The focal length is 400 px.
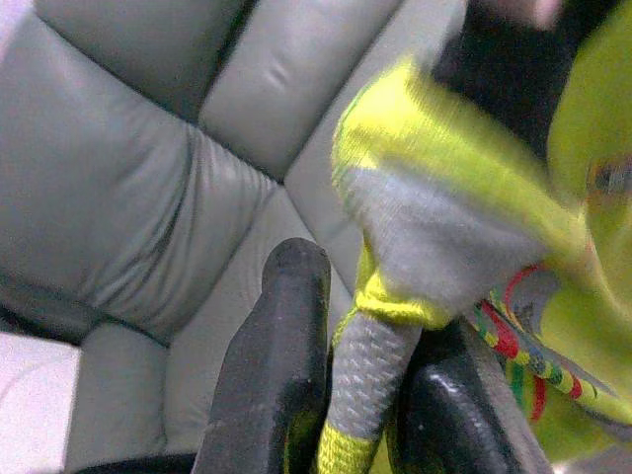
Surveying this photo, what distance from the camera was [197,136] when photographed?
0.875 m

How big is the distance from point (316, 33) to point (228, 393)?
2.659 feet

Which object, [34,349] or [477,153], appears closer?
[477,153]

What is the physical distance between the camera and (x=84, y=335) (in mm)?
977

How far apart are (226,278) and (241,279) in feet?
0.210

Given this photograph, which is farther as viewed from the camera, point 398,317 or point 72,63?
point 72,63

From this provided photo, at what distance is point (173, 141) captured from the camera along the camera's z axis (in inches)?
33.24

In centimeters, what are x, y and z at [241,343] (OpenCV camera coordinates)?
(-1.3, 1.8, 6.7)

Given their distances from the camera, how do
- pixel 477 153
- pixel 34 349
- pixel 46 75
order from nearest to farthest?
pixel 477 153
pixel 46 75
pixel 34 349

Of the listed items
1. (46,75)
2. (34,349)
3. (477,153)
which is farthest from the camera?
(34,349)

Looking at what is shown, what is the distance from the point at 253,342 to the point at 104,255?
90.4 cm

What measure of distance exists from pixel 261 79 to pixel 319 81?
4.70 inches

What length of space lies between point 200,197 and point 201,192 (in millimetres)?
11

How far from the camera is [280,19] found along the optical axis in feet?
2.535

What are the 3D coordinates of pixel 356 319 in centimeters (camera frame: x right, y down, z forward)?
(0.6, 1.3, 6.1)

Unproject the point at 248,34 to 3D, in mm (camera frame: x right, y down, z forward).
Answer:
(-146, -407, 803)

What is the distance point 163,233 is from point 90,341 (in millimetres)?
356

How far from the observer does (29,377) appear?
2.752ft

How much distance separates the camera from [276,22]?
777mm

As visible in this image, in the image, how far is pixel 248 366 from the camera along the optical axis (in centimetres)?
6.1

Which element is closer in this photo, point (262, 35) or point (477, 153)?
point (477, 153)

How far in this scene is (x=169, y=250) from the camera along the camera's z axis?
0.863 m

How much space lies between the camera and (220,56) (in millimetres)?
829
